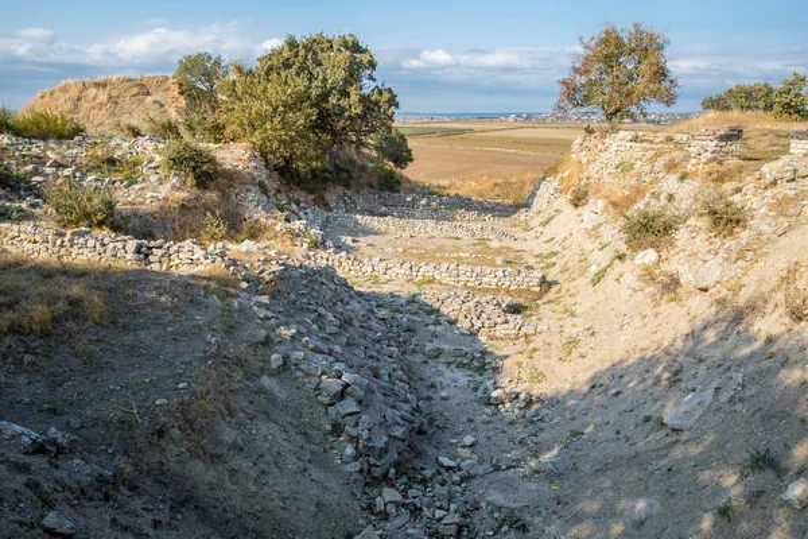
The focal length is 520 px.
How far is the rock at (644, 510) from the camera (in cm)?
541.8
